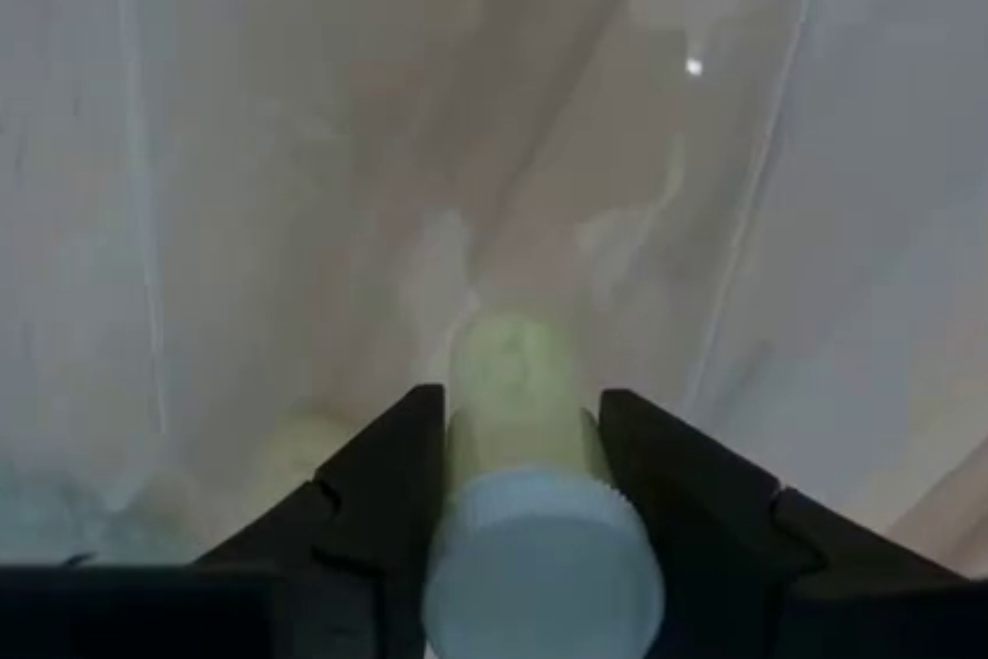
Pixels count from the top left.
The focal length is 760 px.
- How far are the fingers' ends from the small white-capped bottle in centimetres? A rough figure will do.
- Approximately 4 centimetres.
